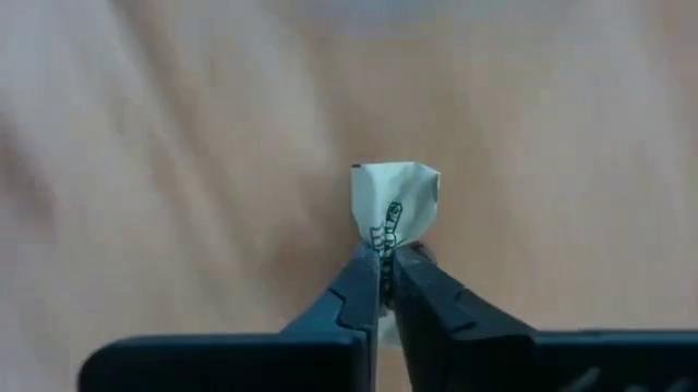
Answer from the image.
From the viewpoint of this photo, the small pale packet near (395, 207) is 10.0 centimetres away.
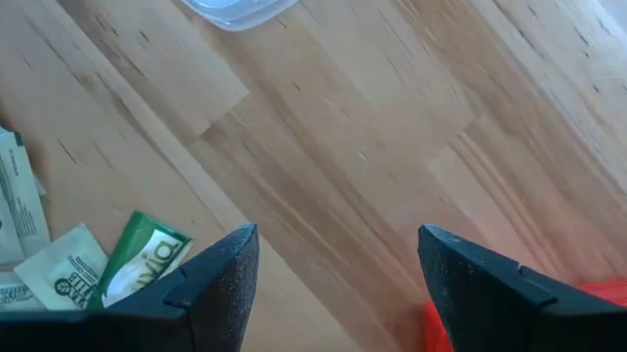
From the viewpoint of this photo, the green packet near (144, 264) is 16.7 centimetres away.
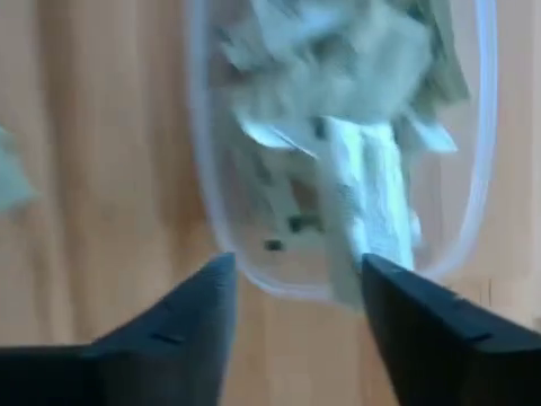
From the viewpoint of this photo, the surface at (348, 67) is 13.0 centimetres away.
